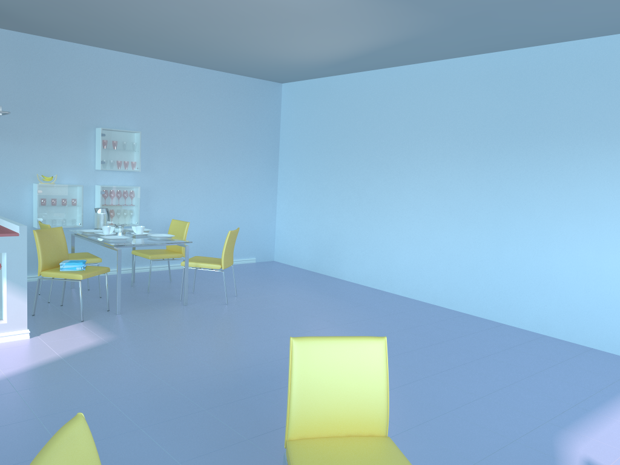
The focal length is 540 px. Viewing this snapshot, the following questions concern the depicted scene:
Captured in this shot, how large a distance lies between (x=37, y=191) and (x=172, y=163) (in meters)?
1.61

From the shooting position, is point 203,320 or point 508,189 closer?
point 203,320

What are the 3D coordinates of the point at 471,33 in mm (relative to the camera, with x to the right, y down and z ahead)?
(1355, -1665, 4494)

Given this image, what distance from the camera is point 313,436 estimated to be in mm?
1820

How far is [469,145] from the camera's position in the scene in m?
5.18

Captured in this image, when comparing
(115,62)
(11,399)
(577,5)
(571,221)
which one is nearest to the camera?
(11,399)

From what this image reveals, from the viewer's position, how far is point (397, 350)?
3.97m

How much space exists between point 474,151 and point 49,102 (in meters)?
4.32

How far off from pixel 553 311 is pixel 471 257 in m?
0.90

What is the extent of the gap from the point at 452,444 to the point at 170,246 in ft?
13.0

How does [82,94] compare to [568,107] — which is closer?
[568,107]

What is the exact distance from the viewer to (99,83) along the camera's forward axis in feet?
19.2

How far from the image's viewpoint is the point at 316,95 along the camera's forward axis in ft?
22.7

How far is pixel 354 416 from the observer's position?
1838 mm

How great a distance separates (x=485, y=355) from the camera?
3.97 m

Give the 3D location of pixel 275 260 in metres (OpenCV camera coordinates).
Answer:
(-0.49, 0.40, 7.71)

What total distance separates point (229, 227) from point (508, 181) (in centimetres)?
371

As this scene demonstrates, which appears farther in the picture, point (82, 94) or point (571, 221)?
point (82, 94)

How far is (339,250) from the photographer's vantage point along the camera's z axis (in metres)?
6.62

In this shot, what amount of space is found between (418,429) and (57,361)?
225 cm

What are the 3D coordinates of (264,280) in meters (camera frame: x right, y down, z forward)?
(-0.53, 0.56, 6.32)

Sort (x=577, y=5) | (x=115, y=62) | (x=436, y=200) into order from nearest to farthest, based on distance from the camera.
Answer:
(x=577, y=5) → (x=436, y=200) → (x=115, y=62)

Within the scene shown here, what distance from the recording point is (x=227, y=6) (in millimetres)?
4119
